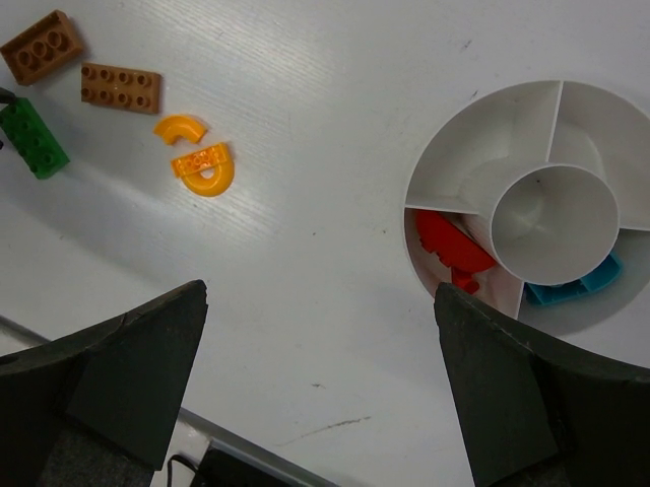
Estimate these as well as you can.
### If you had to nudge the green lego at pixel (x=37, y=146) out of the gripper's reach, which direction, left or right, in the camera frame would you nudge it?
Left

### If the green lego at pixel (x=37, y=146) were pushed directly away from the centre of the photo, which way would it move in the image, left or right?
Left

